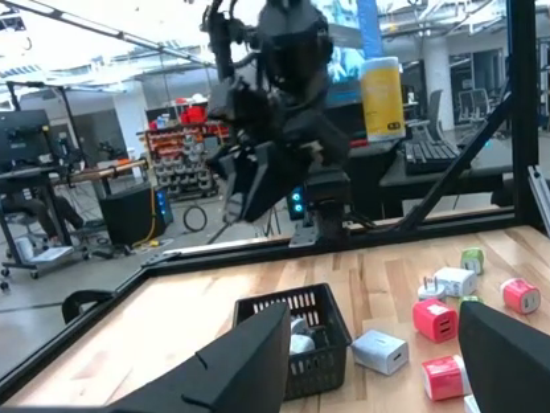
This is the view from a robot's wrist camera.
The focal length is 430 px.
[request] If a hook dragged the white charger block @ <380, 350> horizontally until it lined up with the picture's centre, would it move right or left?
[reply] Left.
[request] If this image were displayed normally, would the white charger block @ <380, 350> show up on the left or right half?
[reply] Right.
